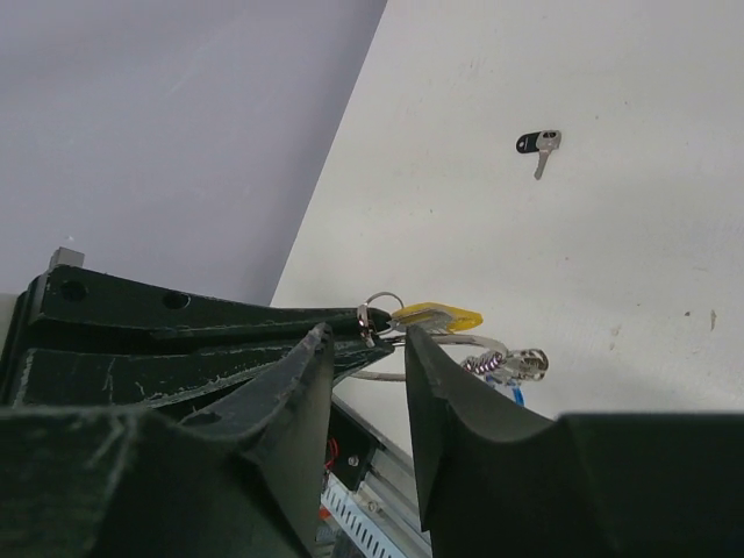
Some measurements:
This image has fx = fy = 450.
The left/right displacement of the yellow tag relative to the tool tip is 25 mm to the right.
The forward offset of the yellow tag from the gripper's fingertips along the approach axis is 19 mm.
